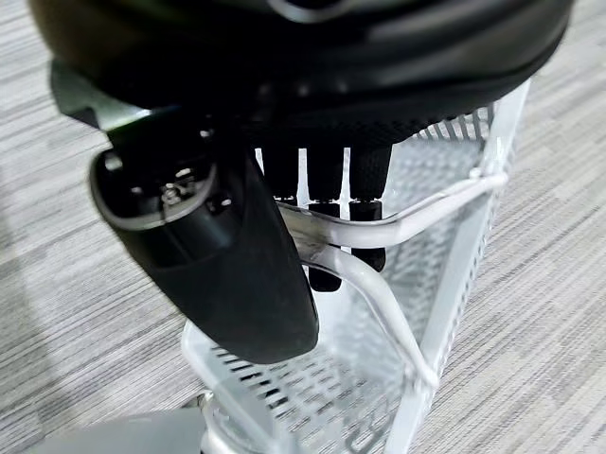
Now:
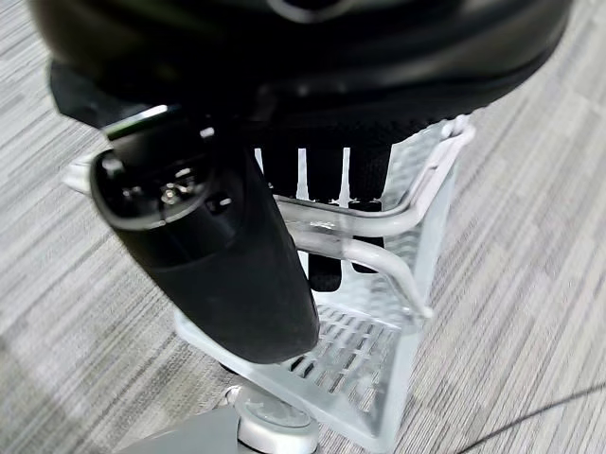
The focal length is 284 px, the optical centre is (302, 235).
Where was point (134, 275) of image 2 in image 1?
hidden
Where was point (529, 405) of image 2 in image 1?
out of view
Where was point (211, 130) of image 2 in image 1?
on the gripper
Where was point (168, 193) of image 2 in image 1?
on the gripper
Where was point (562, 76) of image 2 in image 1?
out of view
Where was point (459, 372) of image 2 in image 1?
out of view
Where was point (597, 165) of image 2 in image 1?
out of view
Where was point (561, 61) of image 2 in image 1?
out of view
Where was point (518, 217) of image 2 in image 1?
[569, 334]
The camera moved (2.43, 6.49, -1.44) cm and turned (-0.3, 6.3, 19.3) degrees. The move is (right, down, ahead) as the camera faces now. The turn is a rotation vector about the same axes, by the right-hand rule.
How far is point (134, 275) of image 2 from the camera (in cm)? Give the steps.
Same point in image 1: hidden, so can't triangulate
Estimated depth: about 65.7 cm
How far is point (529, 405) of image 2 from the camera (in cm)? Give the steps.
Same point in image 1: out of view, so can't triangulate
Estimated depth: about 55.6 cm
